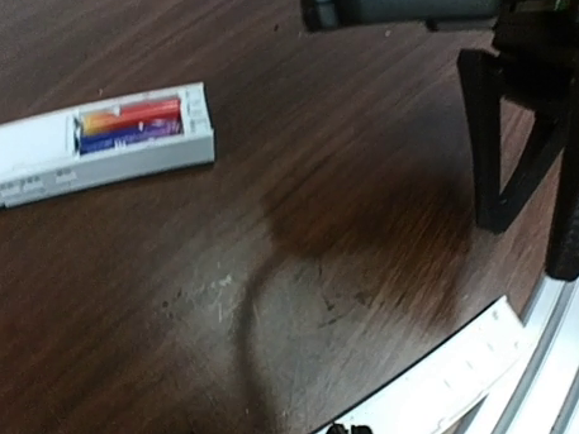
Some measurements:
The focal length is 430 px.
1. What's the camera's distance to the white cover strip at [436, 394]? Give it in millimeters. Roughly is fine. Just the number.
154
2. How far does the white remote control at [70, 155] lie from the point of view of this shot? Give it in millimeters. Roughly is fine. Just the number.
158
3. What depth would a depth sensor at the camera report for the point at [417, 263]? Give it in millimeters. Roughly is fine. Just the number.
181
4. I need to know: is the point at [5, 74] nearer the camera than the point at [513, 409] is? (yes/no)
No.
